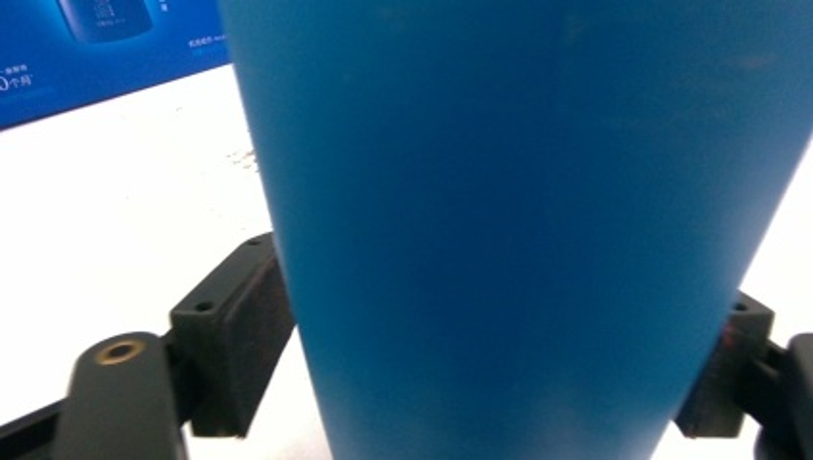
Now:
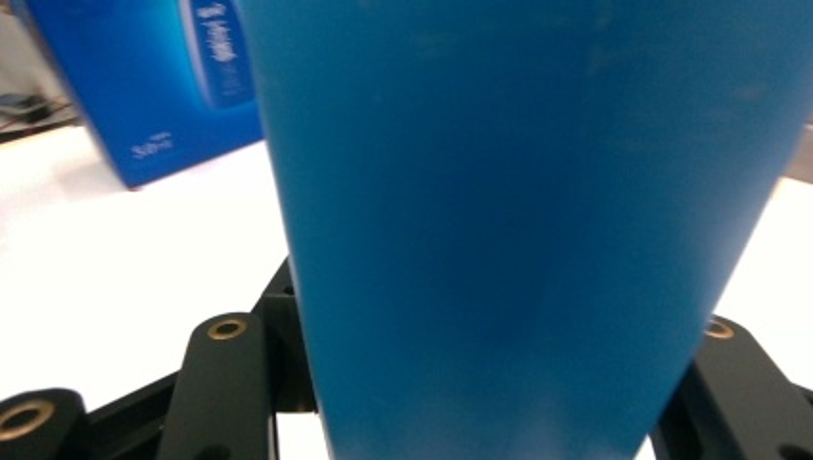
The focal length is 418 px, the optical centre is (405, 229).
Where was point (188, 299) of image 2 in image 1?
[62, 221]
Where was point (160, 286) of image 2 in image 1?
[22, 214]
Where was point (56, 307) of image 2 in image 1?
out of view
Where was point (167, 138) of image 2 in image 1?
[24, 73]
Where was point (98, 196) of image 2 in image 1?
out of view
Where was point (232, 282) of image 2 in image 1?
[120, 201]
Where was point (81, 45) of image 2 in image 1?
out of view
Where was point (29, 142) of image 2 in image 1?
out of view
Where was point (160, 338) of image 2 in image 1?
[21, 259]
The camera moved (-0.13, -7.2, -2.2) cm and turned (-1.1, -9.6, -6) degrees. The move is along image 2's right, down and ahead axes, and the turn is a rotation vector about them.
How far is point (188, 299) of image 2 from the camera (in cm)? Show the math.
Match in image 1: (62, 221)
Lens distortion: small
Without the rotation = (62, 221) rotated by (1.1, 9.6, 6) degrees = (168, 186)
Disparity in y = 186 − 299 = -113 px
Pixels from centre = 186 − 229 = -43 px
Depth = (focal length × move down − pixels from centre × move ahead) / disparity = (418 × (-7.2) − (-43) × (-2.2)) / (-113) = (-3009.6 − 94.6) / (-113) = -3104.2 / (-113) = 27.5 cm
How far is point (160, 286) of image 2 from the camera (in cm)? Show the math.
Match in image 1: (22, 214)
Lens distortion: small
Without the rotation = (22, 214) rotated by (1.1, 9.6, 6) degrees = (137, 176)
Disparity in y = 176 − 286 = -110 px
Pixels from centre = 176 − 229 = -53 px
Depth = (focal length × move down − pixels from centre × move ahead) / disparity = (418 × (-7.2) − (-53) × (-2.2)) / (-110) = (-3009.6 − 116.6) / (-110) = -3126.2 / (-110) = 28.4 cm
